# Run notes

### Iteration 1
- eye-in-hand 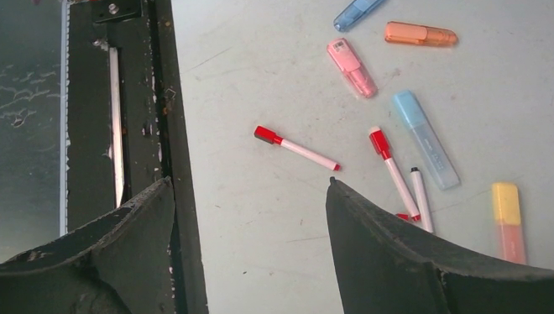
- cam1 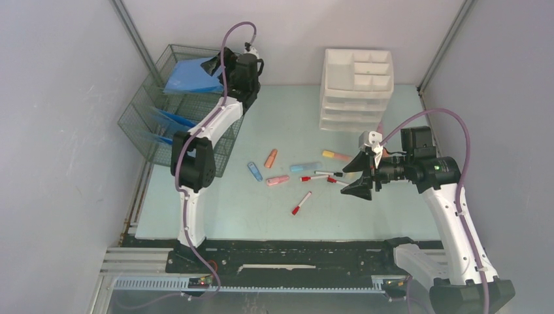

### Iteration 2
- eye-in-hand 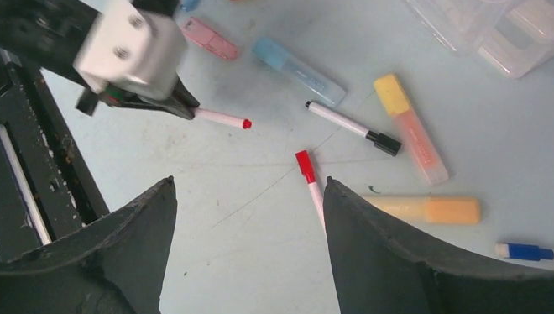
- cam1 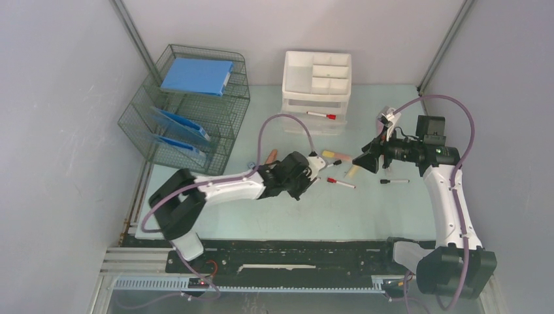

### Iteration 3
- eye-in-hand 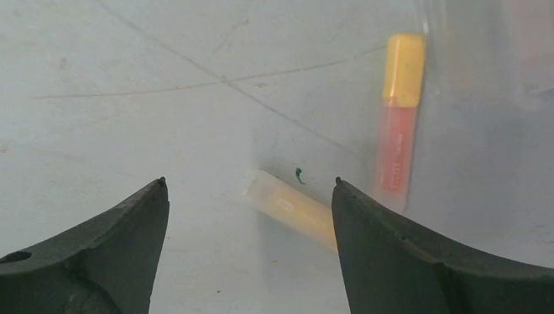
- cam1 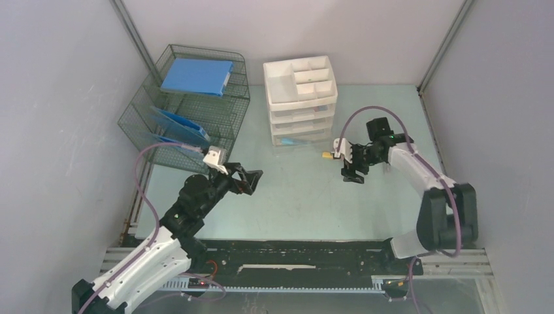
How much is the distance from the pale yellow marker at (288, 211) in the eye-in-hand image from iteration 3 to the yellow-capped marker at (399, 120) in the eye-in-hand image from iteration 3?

9.1 centimeters.

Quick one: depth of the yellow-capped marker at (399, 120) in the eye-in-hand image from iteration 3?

23.3 centimeters.

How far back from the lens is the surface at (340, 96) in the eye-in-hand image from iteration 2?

38.3 centimeters.

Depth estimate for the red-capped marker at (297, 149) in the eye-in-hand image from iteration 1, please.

42.1 centimeters.

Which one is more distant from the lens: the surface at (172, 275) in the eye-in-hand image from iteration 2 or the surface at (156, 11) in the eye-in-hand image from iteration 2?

The surface at (172, 275) in the eye-in-hand image from iteration 2.

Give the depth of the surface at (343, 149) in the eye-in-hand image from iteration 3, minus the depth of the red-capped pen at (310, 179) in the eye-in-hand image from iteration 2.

-11.8 centimeters.

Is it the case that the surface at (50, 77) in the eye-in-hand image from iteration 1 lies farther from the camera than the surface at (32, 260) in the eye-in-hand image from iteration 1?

Yes.

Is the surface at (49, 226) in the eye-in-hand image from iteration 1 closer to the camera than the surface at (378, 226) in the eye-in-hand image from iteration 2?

No.

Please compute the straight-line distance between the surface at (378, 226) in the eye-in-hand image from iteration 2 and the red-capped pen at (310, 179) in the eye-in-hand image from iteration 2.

26.7 centimeters.

